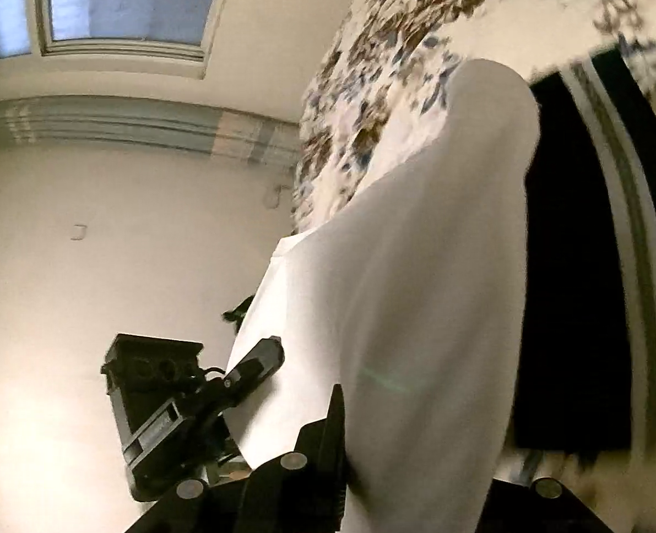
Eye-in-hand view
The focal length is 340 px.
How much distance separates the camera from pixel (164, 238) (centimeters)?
Approx. 174.3 cm.
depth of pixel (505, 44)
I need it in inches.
Approx. 11.3 in.
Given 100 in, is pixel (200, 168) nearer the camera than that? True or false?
True.
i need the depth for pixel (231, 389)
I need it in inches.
Approx. 8.3 in.
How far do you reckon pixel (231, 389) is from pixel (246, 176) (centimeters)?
Approx. 193.3 cm.
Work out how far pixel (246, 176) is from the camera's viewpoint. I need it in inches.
Approx. 78.1 in.
